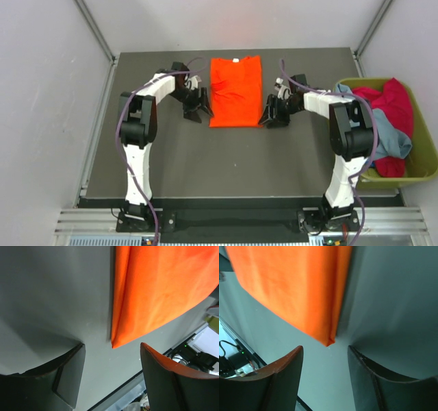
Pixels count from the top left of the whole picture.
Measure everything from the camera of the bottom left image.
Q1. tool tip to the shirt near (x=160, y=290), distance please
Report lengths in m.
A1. Something like 0.084 metres.

